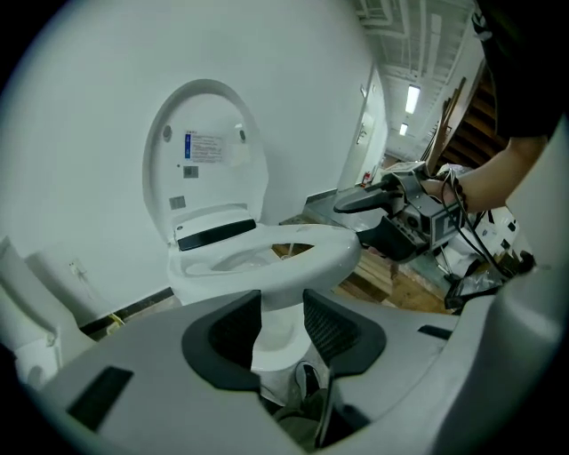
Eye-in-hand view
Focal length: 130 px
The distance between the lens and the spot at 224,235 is 46 cm.
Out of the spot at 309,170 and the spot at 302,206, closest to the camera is the spot at 309,170.
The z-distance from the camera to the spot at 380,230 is 18 cm.
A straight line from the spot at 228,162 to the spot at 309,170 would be 83 cm long.
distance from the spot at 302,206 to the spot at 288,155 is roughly 60 cm
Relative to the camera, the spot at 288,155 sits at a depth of 84 cm.
